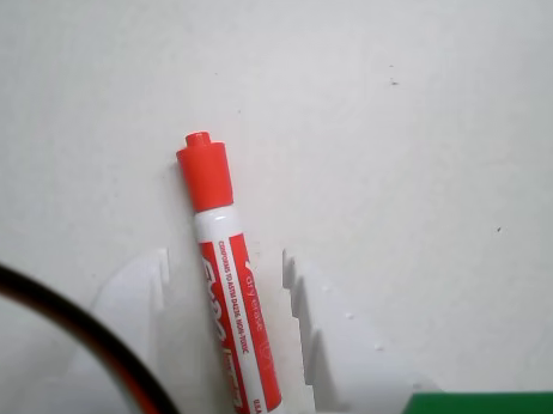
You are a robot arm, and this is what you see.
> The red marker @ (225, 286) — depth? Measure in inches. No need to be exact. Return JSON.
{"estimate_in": 6}
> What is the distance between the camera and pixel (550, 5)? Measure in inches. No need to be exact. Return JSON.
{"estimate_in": 8}
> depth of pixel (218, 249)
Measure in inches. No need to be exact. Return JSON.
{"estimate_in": 6}
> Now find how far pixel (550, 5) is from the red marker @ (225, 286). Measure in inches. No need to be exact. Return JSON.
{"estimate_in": 8}
